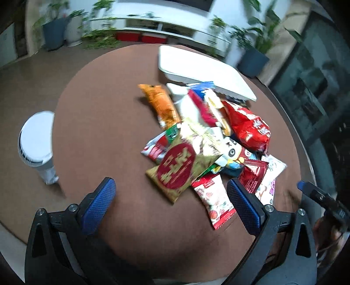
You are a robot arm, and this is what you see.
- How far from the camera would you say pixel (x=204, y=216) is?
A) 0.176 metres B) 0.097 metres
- A
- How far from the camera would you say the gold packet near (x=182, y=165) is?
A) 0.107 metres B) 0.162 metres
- B
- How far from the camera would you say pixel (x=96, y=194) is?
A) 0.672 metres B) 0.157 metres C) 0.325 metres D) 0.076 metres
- D
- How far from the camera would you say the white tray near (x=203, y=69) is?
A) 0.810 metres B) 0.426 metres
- B
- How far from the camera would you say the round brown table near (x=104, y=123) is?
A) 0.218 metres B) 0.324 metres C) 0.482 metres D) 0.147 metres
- A
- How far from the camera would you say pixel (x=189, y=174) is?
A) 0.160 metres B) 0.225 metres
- A
